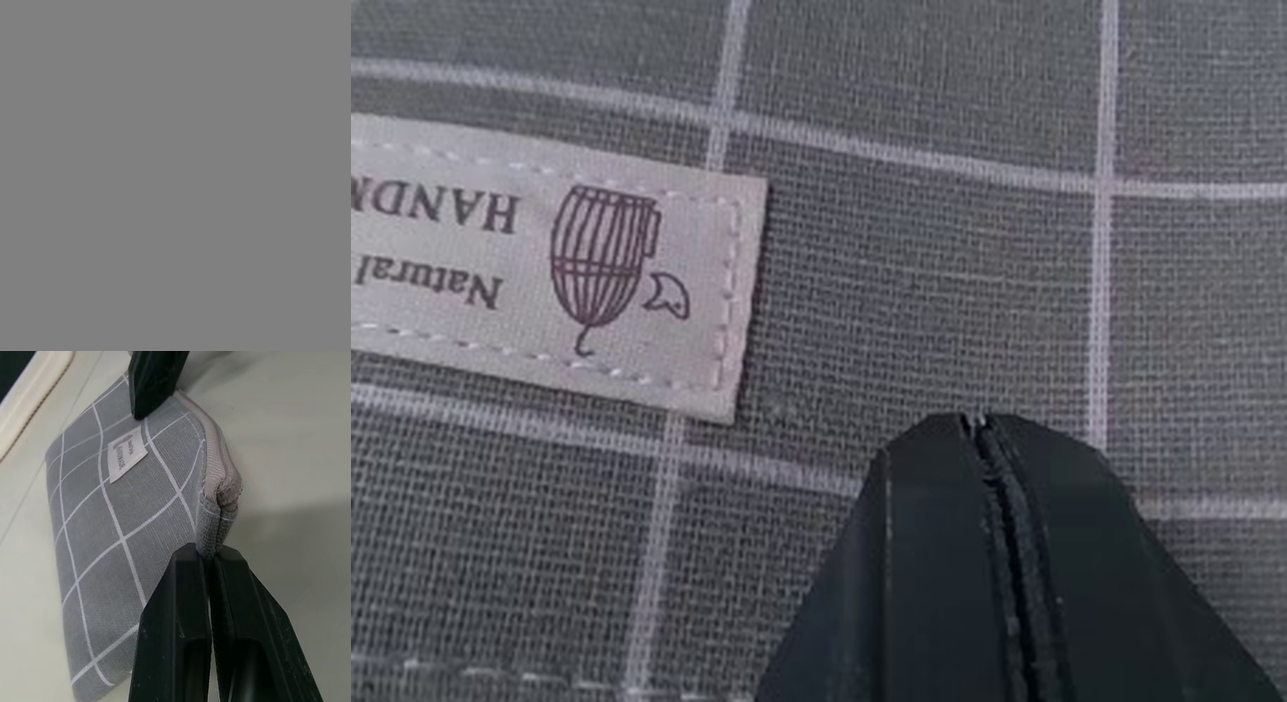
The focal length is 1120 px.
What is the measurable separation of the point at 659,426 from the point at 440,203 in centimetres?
3.2

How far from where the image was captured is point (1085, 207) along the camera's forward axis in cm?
11.0

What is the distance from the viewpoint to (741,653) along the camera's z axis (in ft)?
0.279

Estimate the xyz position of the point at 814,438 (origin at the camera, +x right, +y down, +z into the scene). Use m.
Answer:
(0.000, 0.008, 0.097)

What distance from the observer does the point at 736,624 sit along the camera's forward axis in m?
0.087

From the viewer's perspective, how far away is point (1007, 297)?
105 mm

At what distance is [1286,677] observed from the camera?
0.275 ft

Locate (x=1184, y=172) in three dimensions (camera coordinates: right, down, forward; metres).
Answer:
(0.037, -0.018, 0.111)

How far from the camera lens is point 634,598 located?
0.287 feet

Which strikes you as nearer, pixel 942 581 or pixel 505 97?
pixel 942 581

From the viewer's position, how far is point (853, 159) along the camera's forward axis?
0.112 m

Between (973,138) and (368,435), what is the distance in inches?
2.50

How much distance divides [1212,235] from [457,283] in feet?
0.234

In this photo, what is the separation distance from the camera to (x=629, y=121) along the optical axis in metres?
0.112

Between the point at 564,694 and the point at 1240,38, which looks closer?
the point at 564,694

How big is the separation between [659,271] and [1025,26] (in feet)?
0.162

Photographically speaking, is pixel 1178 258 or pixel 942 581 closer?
pixel 942 581

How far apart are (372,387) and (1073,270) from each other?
0.211 feet

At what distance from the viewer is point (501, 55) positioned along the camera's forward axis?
0.380 ft

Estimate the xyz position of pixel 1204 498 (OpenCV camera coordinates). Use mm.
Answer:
(33, 13, 94)
